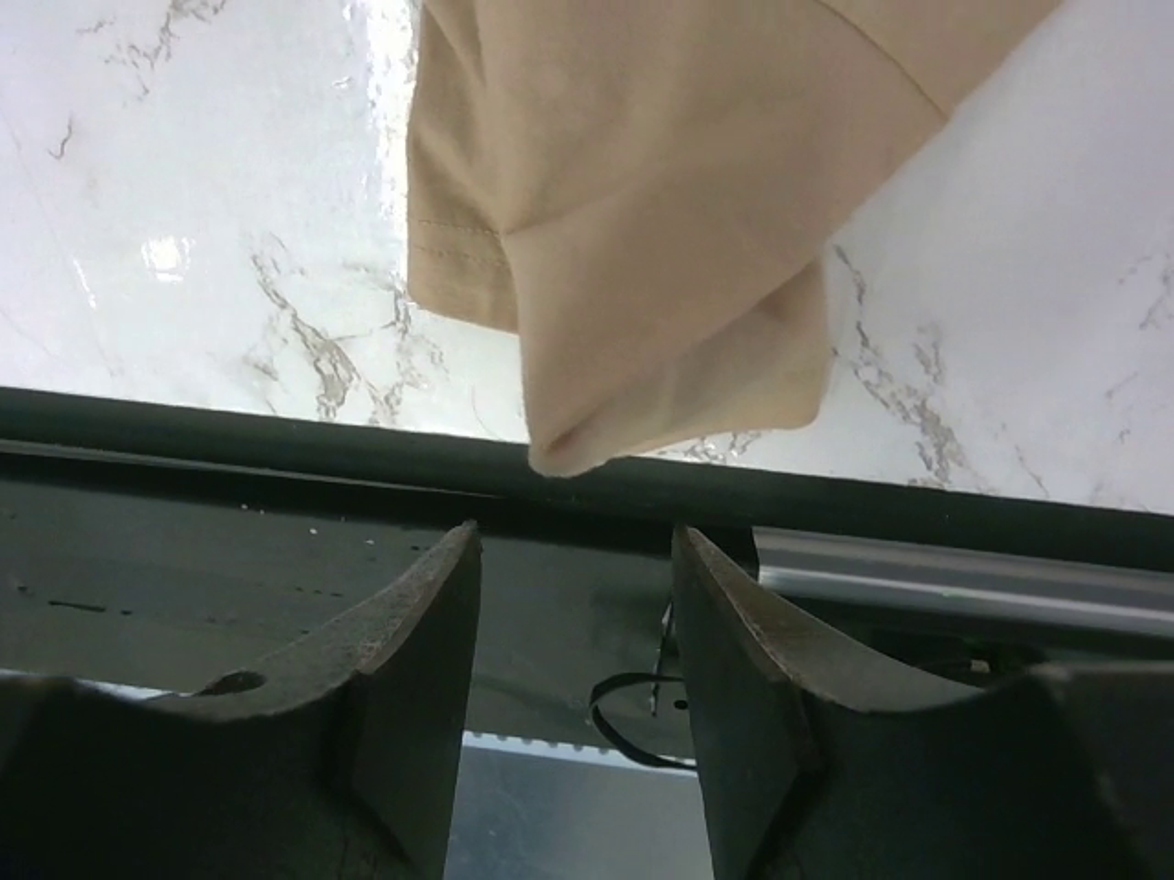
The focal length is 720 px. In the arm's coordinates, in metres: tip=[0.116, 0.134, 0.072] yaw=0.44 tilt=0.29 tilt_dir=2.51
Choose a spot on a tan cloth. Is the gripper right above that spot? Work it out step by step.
Tan cloth: at (633, 169)
Where the gripper would land: (607, 385)
Gap right in the image ≈ 0.007 m
Gap up in the image ≈ 0.065 m
Image right, in the arm's axes = (cos(yaw), sin(yaw)) = (cos(0.44), sin(0.44)) = (0.905, 0.426)
Image up, in the arm's axes = (-sin(yaw), cos(yaw)) = (-0.426, 0.905)
Move = gap right × image right + gap up × image up = 0.007 × (0.905, 0.426) + 0.065 × (-0.426, 0.905) = (-0.021, 0.062) m
Target = tip + move = (0.116, 0.134) + (-0.021, 0.062) = (0.095, 0.196) m
Distance to move = √((-0.021)² + 0.062²) = 0.065 m
Lined up (within 0.02 m)? 0.065 ≥ 0.02, so no
